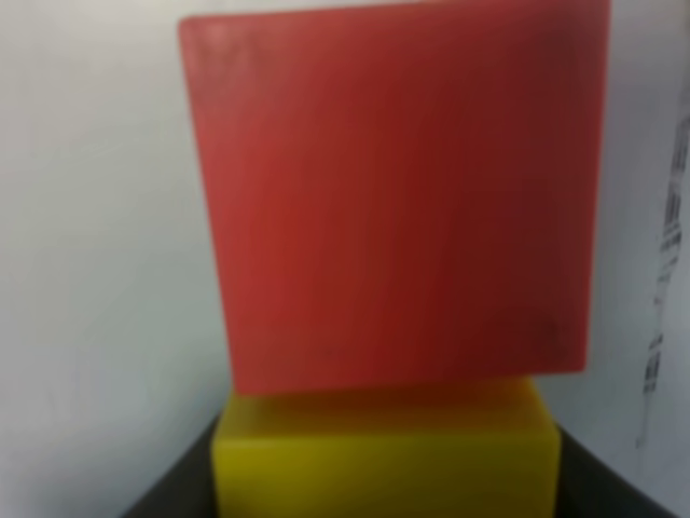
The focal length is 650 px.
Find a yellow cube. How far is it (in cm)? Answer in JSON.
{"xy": [383, 454], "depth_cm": 8.6}
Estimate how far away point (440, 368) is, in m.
0.08
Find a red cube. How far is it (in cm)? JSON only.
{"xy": [394, 194], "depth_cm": 7.3}
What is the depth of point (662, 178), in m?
0.10
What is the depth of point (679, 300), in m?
0.11
